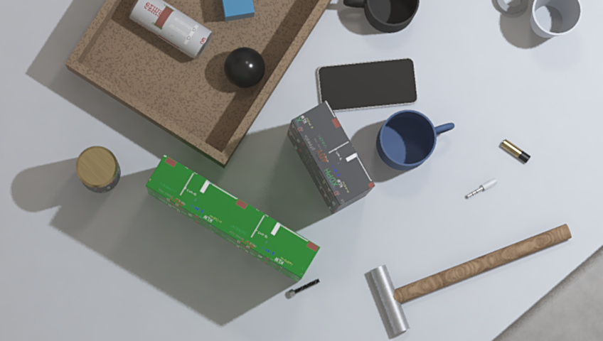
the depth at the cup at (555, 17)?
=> approx. 12.2 feet
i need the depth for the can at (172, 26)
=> approx. 12.0 feet
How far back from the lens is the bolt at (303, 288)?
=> approx. 12.0 feet
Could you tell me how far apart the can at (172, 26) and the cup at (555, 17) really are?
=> approx. 2.1 feet
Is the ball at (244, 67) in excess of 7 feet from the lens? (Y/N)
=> Y
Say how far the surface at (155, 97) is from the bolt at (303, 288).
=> approx. 1.3 feet
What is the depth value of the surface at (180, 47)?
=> approx. 12.0 feet
